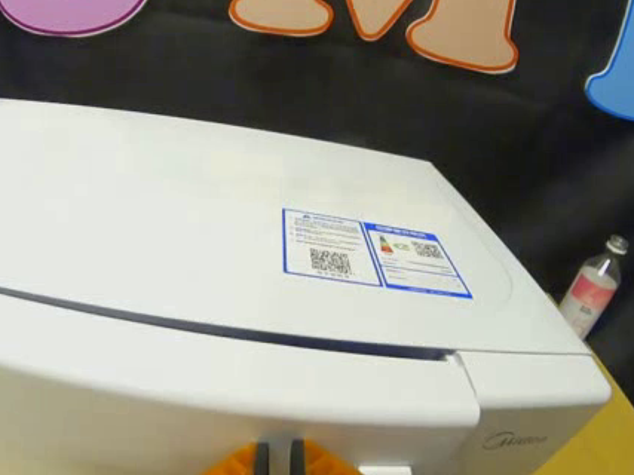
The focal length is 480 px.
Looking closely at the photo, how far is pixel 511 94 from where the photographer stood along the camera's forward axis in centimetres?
51.6

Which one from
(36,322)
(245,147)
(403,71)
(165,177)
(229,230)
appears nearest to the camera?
(36,322)

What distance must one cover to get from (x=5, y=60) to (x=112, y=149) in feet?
1.569

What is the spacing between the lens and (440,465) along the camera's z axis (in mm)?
145

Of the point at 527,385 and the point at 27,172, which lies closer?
the point at 527,385

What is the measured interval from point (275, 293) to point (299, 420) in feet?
0.170

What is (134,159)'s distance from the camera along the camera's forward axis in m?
0.235

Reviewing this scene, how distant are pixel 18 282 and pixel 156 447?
0.074m

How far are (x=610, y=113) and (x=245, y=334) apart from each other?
0.599 meters

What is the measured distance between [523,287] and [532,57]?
0.431 metres

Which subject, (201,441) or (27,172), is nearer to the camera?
(201,441)

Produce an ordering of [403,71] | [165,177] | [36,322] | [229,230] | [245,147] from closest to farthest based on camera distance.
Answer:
[36,322] → [229,230] → [165,177] → [245,147] → [403,71]

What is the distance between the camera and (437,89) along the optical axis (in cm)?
51.8

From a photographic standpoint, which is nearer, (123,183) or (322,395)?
(322,395)

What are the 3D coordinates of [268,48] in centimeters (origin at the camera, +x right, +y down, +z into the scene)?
(-5.3, -24.7, 50.3)

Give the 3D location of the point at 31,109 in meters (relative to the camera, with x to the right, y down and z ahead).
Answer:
(-0.202, -0.106, 0.284)

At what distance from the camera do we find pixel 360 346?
0.145 m

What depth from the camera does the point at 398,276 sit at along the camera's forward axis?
185mm

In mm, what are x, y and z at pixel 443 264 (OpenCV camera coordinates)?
(56, 13, 203)

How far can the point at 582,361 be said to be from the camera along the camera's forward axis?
0.160 m

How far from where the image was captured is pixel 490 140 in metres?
0.548

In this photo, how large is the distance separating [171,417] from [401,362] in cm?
7.2

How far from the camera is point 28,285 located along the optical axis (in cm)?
12.9
